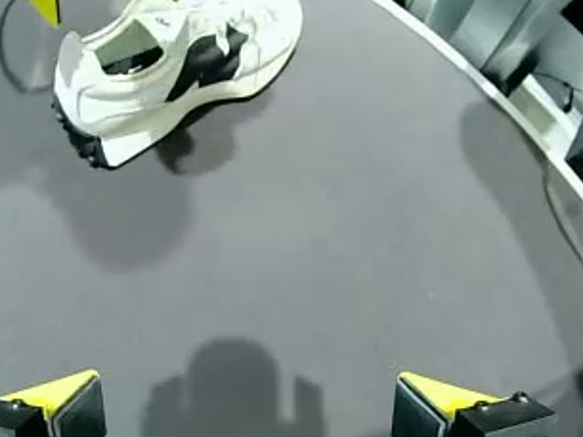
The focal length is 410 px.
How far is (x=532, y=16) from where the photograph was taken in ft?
2.146

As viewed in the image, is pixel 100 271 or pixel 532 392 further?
pixel 532 392

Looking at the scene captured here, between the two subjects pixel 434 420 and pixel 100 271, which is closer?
pixel 434 420

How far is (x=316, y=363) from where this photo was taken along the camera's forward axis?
30.7 cm

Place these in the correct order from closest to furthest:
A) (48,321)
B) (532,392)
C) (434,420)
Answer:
1. (434,420)
2. (48,321)
3. (532,392)

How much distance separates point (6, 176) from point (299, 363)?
0.320 meters

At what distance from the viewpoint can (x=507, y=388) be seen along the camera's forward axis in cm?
32.8

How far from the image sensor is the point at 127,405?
263 millimetres

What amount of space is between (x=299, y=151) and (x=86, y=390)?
1.068 ft

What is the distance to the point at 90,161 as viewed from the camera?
338 mm

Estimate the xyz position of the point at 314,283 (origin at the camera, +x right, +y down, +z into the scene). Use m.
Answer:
(0.019, 0.054, 0.336)

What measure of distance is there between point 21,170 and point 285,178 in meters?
0.256

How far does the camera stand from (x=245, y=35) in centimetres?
36.5

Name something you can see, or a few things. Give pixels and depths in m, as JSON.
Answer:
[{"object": "shoe", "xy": [176, 63], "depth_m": 0.304}]

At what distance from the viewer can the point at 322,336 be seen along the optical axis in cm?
31.8

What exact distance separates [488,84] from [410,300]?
367 millimetres

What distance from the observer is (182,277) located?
0.315 m

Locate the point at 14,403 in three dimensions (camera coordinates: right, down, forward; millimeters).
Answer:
(-61, 40, 67)
